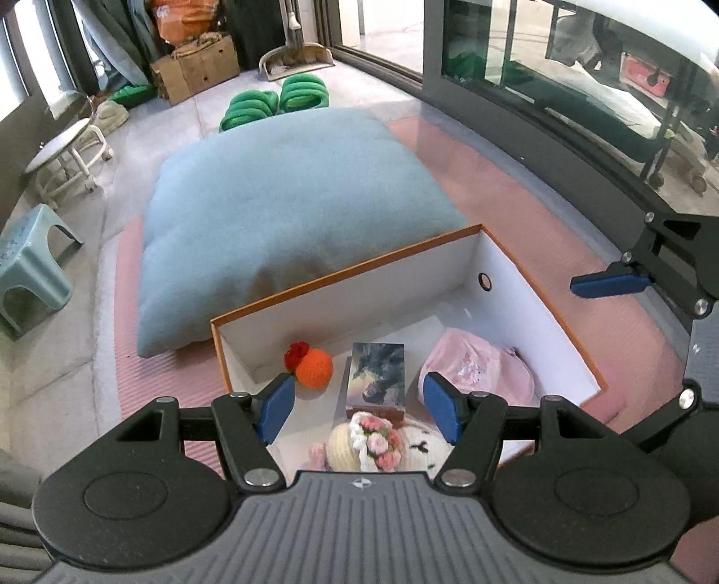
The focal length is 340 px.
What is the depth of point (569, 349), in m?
0.260
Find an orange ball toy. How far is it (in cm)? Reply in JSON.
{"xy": [310, 365], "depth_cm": 32.0}
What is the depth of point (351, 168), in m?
0.369
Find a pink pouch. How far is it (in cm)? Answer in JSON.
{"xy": [465, 360], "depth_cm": 31.5}
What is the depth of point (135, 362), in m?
0.365
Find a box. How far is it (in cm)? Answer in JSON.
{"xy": [180, 77], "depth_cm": 89.0}
